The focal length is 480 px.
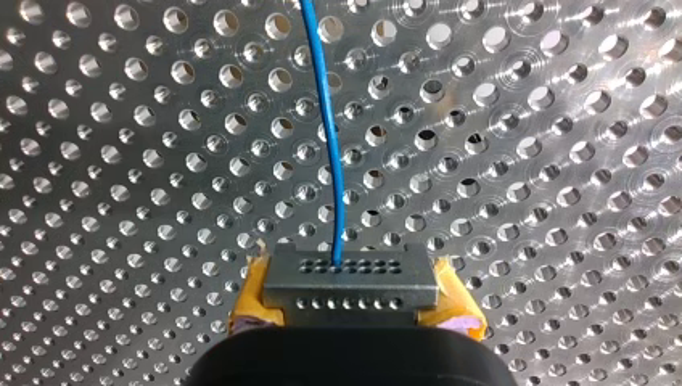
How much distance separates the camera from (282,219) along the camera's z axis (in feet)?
0.741

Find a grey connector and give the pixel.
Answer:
(349, 280)

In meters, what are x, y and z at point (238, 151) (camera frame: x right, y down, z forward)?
(-0.046, -0.024, 0.211)

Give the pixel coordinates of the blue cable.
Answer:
[330, 137]

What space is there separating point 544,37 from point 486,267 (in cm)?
10.2

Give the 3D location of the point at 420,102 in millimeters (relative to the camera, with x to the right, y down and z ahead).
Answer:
(30, -41, 189)

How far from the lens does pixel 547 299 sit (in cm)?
22.8

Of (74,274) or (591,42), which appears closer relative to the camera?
(591,42)

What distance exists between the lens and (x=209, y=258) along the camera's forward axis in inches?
9.62

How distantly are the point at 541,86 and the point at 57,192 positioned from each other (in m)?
0.223

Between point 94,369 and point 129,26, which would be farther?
point 94,369

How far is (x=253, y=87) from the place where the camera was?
19.6cm

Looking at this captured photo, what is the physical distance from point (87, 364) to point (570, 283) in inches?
11.06

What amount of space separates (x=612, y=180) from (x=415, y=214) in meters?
0.079

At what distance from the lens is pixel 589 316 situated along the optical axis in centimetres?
23.0

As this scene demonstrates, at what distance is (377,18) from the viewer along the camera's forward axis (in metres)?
0.176

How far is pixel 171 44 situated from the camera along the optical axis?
0.191m

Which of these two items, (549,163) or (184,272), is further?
(184,272)

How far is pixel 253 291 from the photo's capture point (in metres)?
0.120
